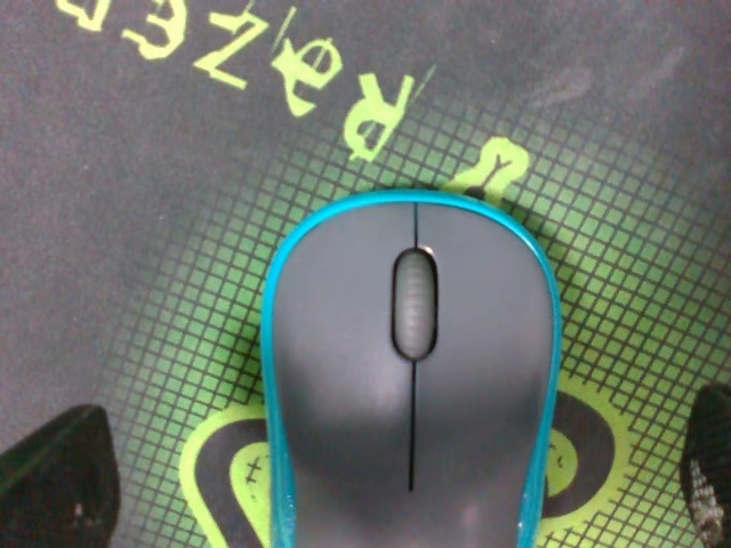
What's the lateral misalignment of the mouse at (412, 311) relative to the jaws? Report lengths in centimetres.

Right: 0.4 cm

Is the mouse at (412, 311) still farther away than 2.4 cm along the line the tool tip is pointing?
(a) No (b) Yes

a

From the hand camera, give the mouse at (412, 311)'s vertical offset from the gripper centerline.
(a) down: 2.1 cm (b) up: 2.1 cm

b

